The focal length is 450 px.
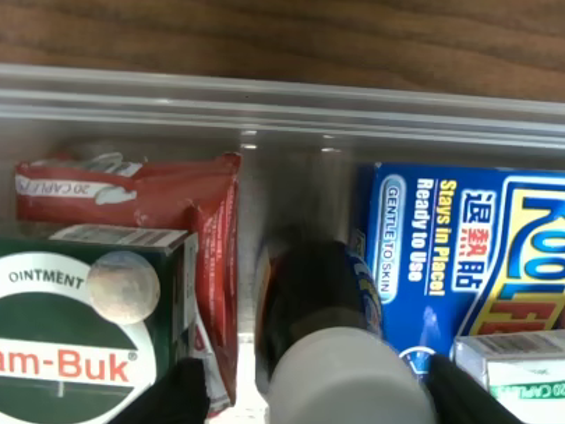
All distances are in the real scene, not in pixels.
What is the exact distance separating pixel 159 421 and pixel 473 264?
126 millimetres

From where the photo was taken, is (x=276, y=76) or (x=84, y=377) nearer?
(x=84, y=377)

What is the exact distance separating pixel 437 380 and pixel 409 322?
8.2 centimetres

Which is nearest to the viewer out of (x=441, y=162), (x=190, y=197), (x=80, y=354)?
(x=80, y=354)

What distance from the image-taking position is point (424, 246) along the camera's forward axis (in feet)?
0.514

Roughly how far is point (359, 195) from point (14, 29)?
0.141 m

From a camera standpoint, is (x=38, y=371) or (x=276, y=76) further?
(x=276, y=76)

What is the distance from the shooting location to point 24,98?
0.173m

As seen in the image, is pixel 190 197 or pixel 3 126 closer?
pixel 190 197

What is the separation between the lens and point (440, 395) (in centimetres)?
7.7

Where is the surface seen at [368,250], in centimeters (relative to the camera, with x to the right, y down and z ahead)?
(3.0, 1.3, 15.6)

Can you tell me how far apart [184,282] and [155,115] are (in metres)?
0.080

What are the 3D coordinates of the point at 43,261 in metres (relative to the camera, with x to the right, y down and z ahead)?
(-0.057, 0.012, 0.110)

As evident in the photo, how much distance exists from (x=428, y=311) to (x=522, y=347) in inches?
1.27

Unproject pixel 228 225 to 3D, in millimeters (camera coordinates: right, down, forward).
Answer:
(-17, 4, 142)

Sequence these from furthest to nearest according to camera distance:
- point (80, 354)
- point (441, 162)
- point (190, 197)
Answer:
1. point (441, 162)
2. point (190, 197)
3. point (80, 354)

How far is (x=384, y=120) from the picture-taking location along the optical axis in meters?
0.183

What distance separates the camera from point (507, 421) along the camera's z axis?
63 mm

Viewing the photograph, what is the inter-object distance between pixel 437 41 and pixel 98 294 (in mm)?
158

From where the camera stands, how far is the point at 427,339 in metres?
0.161

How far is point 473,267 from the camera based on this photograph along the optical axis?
0.159 metres

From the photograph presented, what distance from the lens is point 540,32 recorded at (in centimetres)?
18.6

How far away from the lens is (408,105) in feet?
0.603
